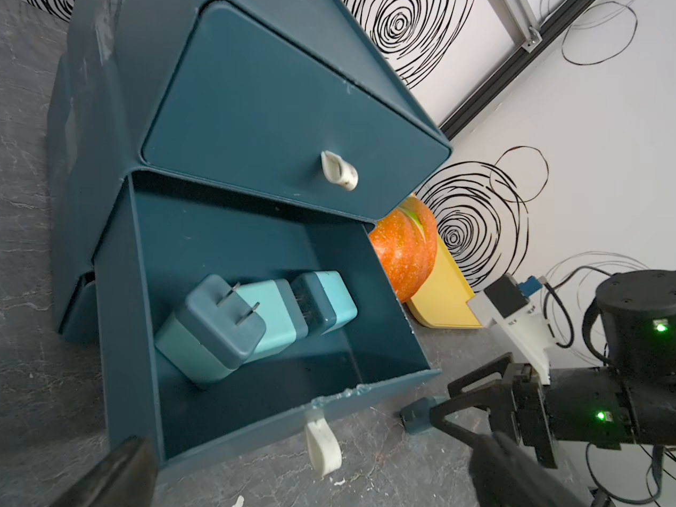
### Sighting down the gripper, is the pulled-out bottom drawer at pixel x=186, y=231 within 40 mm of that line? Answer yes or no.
no

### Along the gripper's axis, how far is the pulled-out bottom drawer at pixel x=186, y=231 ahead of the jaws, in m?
approximately 0.160 m

